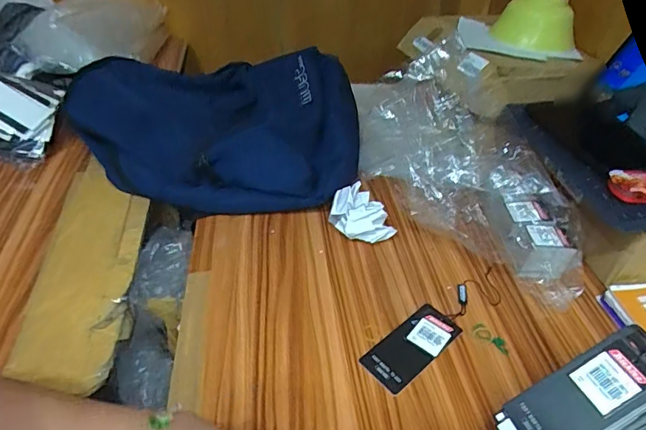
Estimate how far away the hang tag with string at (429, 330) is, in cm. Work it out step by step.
Edge pixels: (371, 375), (492, 268)
Real span ≈ 17.1 cm
Apparent span = √((492 - 371)² + (375 - 268)²) = 162 px
Focal length ≈ 450 px
Distance from the camera = focal length × real span / apparent span = 450 × 17.1 / 162 = 47.5 cm
